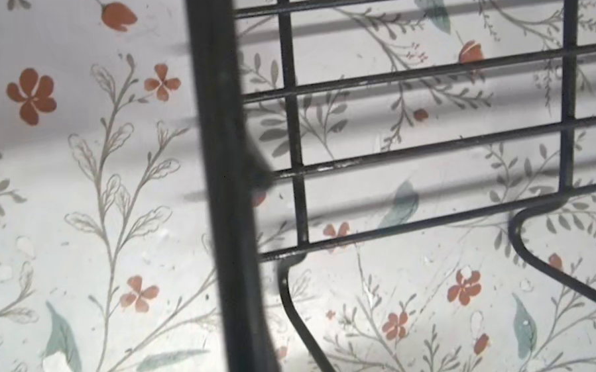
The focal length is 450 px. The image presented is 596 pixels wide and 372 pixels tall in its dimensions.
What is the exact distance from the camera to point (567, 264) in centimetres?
23.2

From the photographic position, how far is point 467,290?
0.215 m

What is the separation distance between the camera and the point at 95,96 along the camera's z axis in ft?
0.458

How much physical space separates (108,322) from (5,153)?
2.72 inches

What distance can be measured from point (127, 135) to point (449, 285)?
0.480 ft

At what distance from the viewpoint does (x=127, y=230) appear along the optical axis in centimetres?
15.3

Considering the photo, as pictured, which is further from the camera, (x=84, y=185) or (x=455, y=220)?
(x=455, y=220)

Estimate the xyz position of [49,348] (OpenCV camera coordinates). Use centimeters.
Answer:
(-9.1, 5.6, 14.9)

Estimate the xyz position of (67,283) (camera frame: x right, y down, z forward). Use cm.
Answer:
(-8.3, 3.4, 14.8)

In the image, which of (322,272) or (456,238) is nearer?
(322,272)

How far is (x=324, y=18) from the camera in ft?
0.545

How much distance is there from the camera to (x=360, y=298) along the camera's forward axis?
195mm

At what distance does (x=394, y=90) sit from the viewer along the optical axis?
0.183 metres

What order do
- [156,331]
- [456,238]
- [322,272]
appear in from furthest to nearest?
[456,238]
[322,272]
[156,331]

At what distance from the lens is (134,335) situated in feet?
0.529

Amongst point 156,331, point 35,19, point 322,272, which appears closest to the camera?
point 35,19

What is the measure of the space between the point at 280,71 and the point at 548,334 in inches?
6.65

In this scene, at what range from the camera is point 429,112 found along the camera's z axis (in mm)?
190

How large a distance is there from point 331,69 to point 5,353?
6.05 inches

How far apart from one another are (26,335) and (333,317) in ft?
0.391

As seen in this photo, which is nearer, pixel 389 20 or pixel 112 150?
pixel 112 150

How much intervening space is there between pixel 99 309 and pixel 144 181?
0.048 metres

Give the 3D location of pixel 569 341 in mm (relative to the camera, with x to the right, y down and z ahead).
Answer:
(117, 65, 243)
